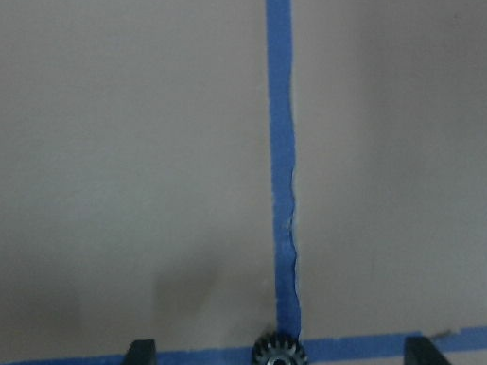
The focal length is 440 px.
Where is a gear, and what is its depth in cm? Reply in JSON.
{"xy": [280, 360], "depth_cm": 17.4}
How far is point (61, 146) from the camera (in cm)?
16.8
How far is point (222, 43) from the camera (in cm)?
16.9
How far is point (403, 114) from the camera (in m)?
0.175
